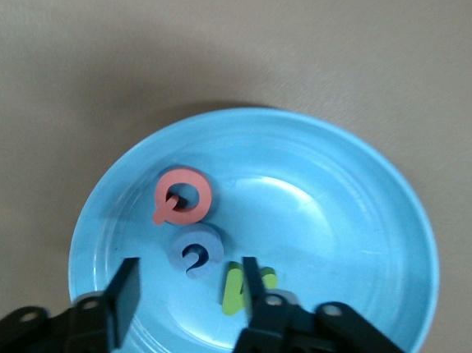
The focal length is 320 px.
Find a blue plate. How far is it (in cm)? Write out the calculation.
Position in the image: (308, 201)
Edge pixels: (75, 231), (430, 229)
Apparent size = sqrt((430 - 75)^2 + (231 - 229)^2) = 355 px
Real size: about 18.4 cm
Distance = focal length * real size / apparent size = 320 * 18.4 / 355 = 16.6 cm
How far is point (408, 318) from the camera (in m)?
0.175
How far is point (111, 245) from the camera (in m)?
0.181
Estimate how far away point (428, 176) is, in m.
0.181
